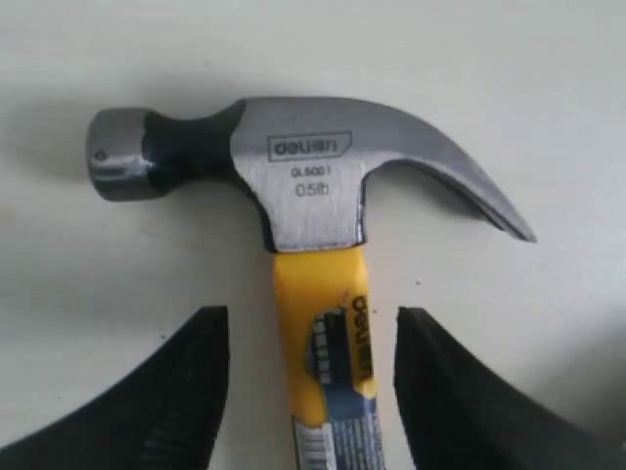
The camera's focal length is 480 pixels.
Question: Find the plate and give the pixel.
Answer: There isn't a plate in this view.

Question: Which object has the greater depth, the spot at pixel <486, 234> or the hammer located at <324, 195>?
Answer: The spot at pixel <486, 234>.

